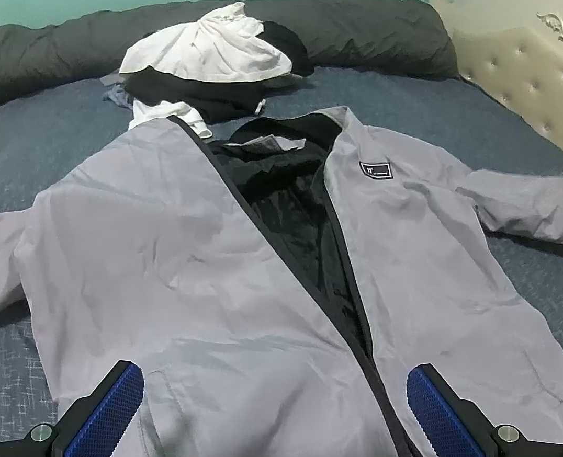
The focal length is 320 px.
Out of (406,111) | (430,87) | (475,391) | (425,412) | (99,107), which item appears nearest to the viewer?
(425,412)

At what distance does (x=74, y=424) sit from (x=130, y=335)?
179 mm

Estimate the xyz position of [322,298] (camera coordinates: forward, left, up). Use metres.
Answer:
(0.256, -0.033, -0.056)

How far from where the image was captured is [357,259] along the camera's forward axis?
0.294 metres

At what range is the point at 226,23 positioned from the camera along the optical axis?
60.2cm

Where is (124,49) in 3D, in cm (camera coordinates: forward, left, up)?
(69.5, 41.1, 49.3)

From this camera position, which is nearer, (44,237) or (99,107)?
(44,237)

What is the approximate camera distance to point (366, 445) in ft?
0.563

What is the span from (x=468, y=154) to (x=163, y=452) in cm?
68.7

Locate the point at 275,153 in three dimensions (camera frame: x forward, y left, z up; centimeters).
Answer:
(40.1, 0.7, 9.5)

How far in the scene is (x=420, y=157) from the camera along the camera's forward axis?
1.494 feet

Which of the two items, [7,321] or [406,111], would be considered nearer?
[7,321]

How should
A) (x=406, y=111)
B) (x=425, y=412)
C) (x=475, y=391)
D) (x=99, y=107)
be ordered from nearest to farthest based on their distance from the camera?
(x=425, y=412), (x=475, y=391), (x=99, y=107), (x=406, y=111)

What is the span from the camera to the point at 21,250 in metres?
0.202

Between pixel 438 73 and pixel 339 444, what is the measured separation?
1.195 metres

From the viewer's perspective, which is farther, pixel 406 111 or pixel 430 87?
pixel 430 87

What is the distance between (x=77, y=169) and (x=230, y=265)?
0.652ft

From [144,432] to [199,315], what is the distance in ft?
0.384

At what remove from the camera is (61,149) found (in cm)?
44.1

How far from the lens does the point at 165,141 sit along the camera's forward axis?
33.7 cm

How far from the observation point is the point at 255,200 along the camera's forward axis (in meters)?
0.358

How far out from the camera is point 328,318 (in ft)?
0.803

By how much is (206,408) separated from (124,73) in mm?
648
